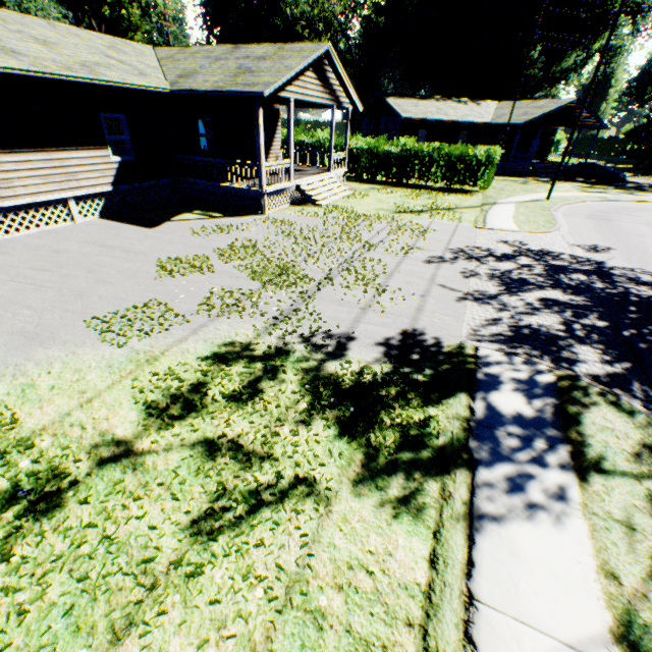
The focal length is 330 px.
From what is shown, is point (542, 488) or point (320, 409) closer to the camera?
point (542, 488)

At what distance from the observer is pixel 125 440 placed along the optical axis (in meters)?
4.25

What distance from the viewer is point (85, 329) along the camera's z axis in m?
6.35

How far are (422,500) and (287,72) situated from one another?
1501cm

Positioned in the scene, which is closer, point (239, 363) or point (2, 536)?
point (2, 536)

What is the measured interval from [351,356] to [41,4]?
8063 centimetres

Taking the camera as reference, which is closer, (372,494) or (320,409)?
(372,494)

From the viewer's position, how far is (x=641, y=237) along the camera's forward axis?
1436cm

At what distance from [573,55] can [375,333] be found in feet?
193

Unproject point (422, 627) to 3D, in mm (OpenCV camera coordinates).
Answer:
(822, 2572, 2785)

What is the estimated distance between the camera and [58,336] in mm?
6109

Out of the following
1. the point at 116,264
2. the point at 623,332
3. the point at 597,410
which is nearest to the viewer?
the point at 597,410

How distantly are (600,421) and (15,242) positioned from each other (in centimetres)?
1527

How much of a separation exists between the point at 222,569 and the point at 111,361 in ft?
13.3

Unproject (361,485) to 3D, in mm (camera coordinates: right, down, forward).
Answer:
(418, 1894, 3873)

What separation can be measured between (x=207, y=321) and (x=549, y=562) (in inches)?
251

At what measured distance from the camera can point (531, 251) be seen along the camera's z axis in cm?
1173

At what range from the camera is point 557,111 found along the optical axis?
31.2 metres

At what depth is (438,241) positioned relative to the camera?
12406 mm

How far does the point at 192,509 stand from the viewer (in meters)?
3.48

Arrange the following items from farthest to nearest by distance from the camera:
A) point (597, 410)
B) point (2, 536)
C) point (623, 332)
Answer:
point (623, 332)
point (597, 410)
point (2, 536)

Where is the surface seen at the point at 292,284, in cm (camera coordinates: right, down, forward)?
(-86, -107, 848)

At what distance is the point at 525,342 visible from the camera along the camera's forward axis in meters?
6.57
